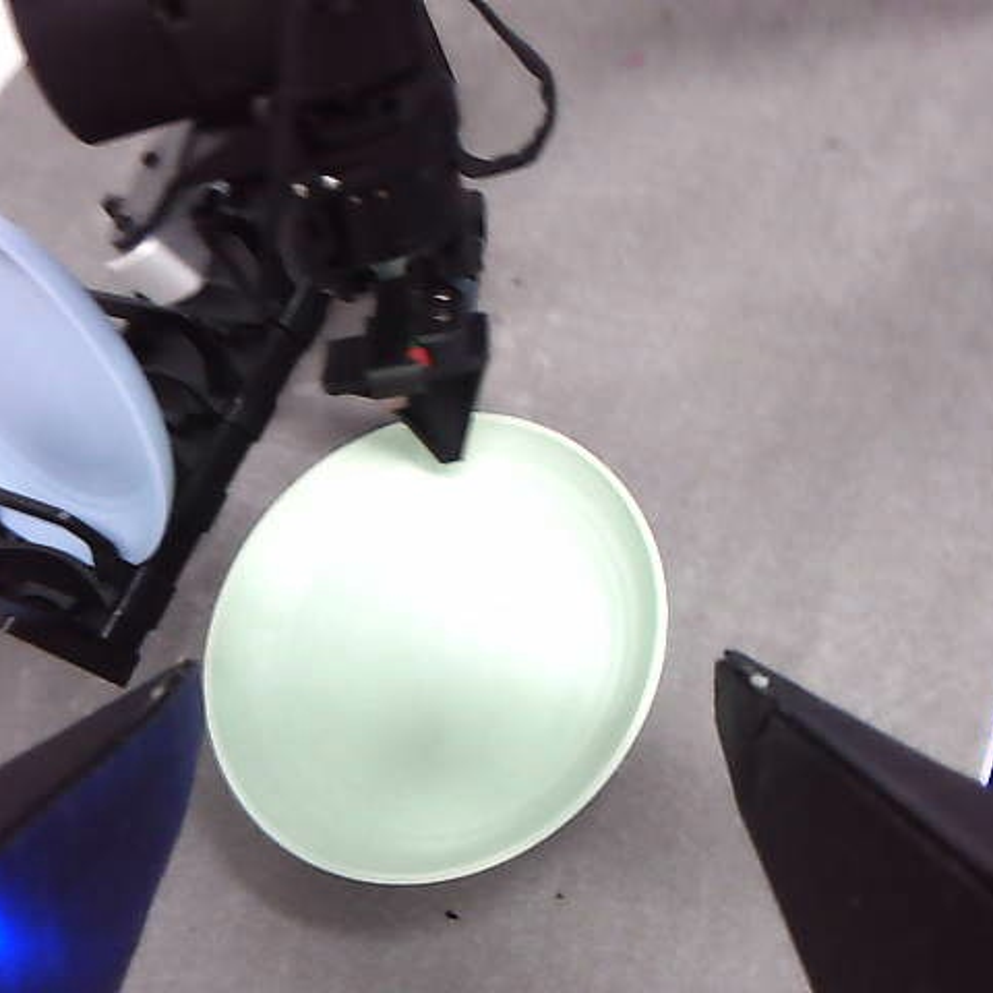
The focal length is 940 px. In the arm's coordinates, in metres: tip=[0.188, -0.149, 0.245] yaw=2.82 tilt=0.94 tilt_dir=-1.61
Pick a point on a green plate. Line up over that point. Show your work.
Green plate: at (437, 646)
Going straight down, the gripper lands at: (710, 900)
Error right in the image ≈ -0.099 m
Error up in the image ≈ 0.105 m
Image right, in the arm's axes = (cos(yaw), sin(yaw)) = (cos(2.82), sin(2.82)) = (-0.949, 0.316)
Image up, in the arm's axes = (-sin(yaw), cos(yaw)) = (-0.316, -0.949)
Move = error right × image right + error up × image up = -0.099 × (-0.949, 0.316) + 0.105 × (-0.316, -0.949) = (0.061, -0.131) m
Goal = tip + move = (0.188, -0.149) + (0.061, -0.131) = (0.249, -0.280) m
Distance to move = √(0.061² + (-0.131)²) = 0.145 m
Lined up to begin with (within 0.02 m)? 0.145 ≥ 0.02, so no
